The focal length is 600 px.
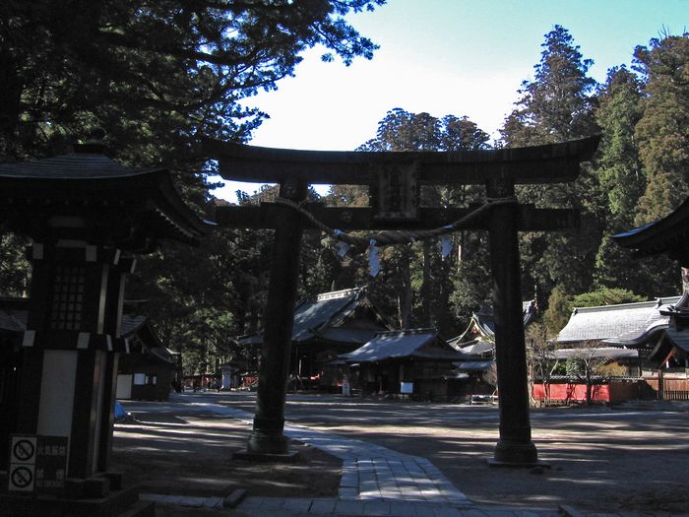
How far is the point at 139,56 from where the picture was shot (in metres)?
12.9

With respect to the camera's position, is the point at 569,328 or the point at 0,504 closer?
the point at 0,504

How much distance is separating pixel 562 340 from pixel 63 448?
142 ft

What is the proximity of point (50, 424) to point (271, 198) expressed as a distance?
190ft

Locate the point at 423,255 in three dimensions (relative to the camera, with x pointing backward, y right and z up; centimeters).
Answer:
(-6012, 790, 29)

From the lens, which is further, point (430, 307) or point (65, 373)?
point (430, 307)

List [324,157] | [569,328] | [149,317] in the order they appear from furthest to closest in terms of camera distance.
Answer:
[569,328]
[149,317]
[324,157]

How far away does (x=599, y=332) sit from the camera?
4291cm

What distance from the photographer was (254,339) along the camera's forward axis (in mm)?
49125

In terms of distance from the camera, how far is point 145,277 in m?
26.4

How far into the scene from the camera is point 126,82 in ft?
37.6

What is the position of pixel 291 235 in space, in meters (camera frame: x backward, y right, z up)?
(-10.94, -0.96, 0.41)

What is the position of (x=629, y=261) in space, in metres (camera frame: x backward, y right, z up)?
(-53.28, 25.18, -0.26)

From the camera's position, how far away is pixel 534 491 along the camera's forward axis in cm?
788

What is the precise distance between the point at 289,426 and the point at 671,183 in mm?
39975

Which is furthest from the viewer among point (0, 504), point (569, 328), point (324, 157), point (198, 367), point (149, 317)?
point (198, 367)

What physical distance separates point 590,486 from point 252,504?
4625mm

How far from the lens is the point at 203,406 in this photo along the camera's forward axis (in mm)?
27047

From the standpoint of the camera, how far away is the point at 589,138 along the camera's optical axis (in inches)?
394

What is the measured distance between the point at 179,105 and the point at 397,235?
18.5ft

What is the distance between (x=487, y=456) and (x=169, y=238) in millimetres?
7274

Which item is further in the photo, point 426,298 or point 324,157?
point 426,298

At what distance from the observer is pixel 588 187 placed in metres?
58.0
